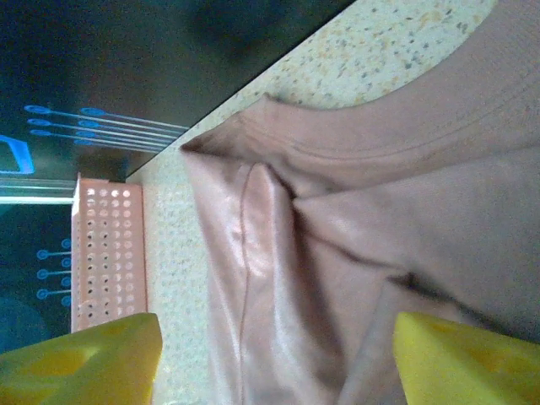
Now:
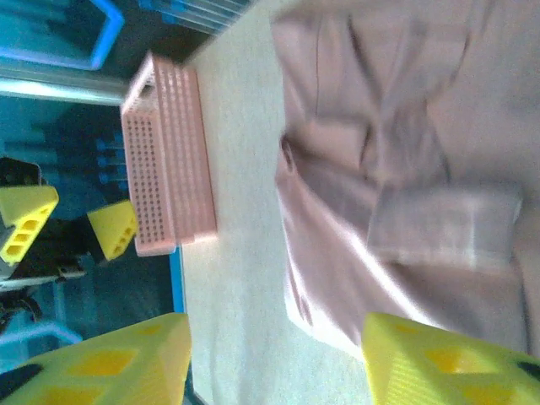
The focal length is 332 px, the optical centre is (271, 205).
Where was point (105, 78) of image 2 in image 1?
[49, 180]
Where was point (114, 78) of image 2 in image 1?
[60, 179]
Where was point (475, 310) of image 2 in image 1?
out of view
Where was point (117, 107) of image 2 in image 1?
[68, 206]
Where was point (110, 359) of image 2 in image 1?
on the gripper
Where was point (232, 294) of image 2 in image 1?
out of view
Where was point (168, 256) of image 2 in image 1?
hidden
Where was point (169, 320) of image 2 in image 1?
on the gripper
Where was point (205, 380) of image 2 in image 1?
out of view
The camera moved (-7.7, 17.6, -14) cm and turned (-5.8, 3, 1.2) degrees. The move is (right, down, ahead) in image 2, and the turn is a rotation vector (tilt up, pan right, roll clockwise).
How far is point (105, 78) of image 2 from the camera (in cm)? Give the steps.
Same point in image 1: (49, 180)
Lens distortion: small
Without the rotation = (49, 180) rotated by (5.8, -3, -1.2) degrees = (19, 149)
Shift in x = 19 − 105 = -86 px
Pixels from centre = 19 − 271 = -252 px
Depth = (focal length × move right − pixels from centre × move ahead) ÷ shift = (332 × (-7.7) − (-252) × (-14)) ÷ (-86) = (-2556.4 − 3528) ÷ (-86) = -6084.4 ÷ (-86) = 70.7 cm
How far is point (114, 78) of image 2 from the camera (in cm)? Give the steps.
Same point in image 1: (60, 179)
Lens distortion: small
Without the rotation = (60, 179) rotated by (5.8, -3, -1.2) degrees = (31, 148)
Shift in x = 31 − 114 = -83 px
Pixels from centre = 31 − 271 = -240 px
Depth = (focal length × move right − pixels from centre × move ahead) ÷ shift = (332 × (-7.7) − (-240) × (-14)) ÷ (-83) = (-2556.4 − 3360) ÷ (-83) = -5916.4 ÷ (-83) = 71.3 cm
